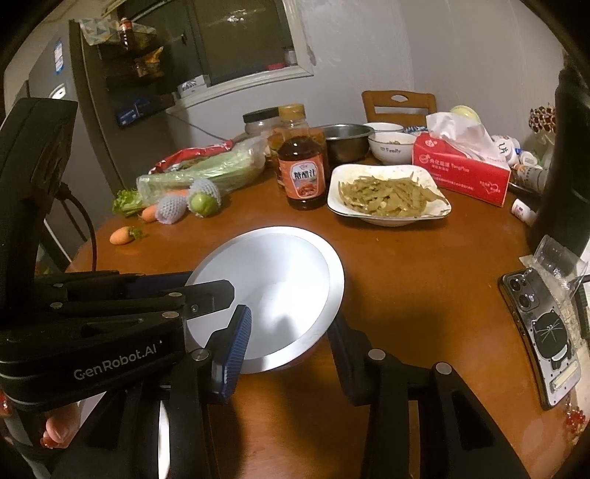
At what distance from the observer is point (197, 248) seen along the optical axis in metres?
0.312

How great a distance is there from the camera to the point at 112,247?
38.3cm

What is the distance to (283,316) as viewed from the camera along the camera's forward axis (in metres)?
0.160

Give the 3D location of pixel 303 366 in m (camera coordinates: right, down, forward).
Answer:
(0.010, 0.090, 0.163)

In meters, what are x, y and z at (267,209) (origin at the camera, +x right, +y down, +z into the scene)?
(-0.036, -0.068, 0.356)

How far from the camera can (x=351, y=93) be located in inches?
41.17

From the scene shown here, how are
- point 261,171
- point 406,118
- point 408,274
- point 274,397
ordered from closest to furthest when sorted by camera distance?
point 274,397 → point 408,274 → point 261,171 → point 406,118

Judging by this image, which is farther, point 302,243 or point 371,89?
point 371,89

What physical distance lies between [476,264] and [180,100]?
1549 mm

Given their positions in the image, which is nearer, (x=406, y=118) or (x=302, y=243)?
(x=302, y=243)

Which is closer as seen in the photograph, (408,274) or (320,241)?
(320,241)

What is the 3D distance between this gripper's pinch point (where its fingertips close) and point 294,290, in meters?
0.038

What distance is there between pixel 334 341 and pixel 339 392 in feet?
0.267

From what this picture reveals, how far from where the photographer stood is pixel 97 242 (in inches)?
17.01

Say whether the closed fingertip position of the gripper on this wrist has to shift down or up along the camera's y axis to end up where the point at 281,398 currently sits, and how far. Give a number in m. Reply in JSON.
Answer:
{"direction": "down", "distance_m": 0.073}

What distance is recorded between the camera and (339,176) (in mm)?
339

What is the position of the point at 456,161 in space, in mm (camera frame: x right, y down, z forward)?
(260, -142, 268)

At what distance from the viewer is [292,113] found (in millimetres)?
250

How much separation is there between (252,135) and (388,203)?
350mm

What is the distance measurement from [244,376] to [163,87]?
5.255 ft

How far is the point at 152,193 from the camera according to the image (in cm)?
42.0

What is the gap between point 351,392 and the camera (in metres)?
0.066

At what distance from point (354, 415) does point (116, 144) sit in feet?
3.943

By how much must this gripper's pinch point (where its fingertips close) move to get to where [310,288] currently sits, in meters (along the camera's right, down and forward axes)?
(0.012, -0.011, 0.026)

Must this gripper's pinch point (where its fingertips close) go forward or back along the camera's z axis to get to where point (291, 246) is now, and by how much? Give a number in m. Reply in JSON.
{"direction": "forward", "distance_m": 0.032}

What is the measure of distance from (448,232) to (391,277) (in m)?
0.117

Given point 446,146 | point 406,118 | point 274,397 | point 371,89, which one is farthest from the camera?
point 371,89
